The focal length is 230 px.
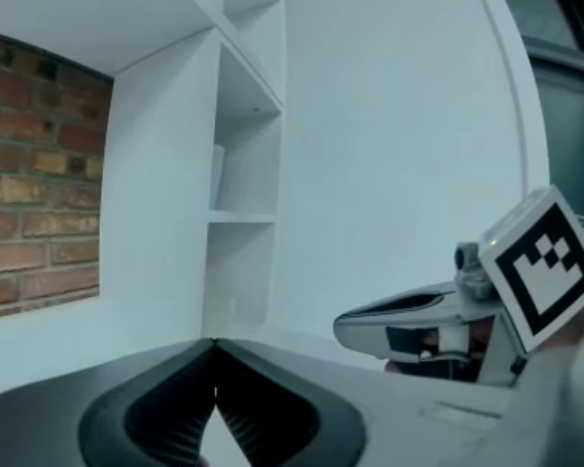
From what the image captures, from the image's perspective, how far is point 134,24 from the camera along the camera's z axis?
19.3 centimetres

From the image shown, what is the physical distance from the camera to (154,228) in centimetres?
27.2

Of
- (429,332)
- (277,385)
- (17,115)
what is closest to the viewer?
(277,385)

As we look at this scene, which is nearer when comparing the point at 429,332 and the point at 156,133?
the point at 429,332

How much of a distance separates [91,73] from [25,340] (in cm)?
52.2

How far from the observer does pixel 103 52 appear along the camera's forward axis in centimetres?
22.6

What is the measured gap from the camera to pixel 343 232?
58.3 cm

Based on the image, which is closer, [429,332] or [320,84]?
[429,332]

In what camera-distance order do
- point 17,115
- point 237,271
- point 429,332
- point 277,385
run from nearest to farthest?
point 277,385
point 429,332
point 17,115
point 237,271

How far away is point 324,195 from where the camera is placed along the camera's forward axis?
58.2 centimetres

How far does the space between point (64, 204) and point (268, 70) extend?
0.536m

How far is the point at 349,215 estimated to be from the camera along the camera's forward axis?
579mm

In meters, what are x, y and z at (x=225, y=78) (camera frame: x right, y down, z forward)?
(-0.099, -0.262, 0.339)

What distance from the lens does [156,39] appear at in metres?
0.233

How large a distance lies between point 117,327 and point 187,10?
489mm

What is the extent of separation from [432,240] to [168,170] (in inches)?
23.29

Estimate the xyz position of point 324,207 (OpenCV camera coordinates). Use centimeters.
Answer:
(8.0, -6.2, 58.4)

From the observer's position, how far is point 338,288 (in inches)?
23.39

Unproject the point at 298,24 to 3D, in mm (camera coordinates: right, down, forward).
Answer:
(58, -600, 558)

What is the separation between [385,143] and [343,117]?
12.1 cm

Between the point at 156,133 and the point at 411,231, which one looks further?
the point at 411,231

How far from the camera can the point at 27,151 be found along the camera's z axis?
0.216 m

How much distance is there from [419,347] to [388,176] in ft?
1.589
